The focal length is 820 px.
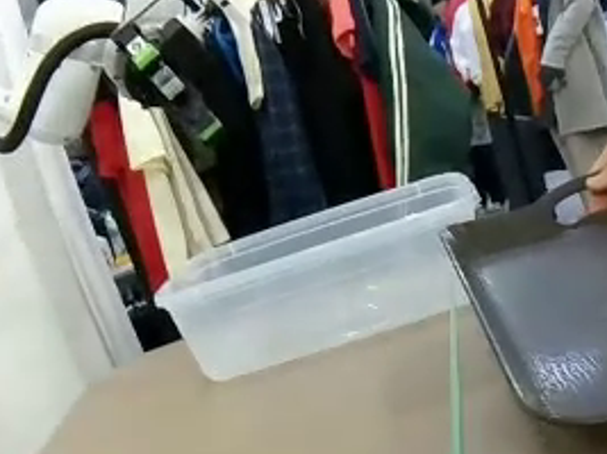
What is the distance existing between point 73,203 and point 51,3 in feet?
4.74

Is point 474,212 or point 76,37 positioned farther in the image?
point 76,37

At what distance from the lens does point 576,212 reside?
0.67 metres

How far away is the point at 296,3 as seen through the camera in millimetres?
1994

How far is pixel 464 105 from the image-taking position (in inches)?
74.96

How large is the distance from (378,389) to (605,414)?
31.5 cm

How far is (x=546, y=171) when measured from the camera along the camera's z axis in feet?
12.74

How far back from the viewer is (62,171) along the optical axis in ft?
7.62

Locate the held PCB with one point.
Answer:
[455, 414]

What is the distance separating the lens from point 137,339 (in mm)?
2431

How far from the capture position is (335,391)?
0.67 meters

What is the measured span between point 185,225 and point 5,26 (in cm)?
78.5

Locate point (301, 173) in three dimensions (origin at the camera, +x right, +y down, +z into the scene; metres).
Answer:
(-0.008, -0.127, 1.956)

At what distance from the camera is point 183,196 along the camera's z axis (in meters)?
2.05

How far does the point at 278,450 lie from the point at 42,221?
1.65 m

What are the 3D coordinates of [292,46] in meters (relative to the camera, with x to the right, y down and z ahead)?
(-0.036, -0.440, 1.976)

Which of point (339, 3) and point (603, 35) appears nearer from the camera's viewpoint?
point (339, 3)

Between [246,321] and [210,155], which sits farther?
[210,155]
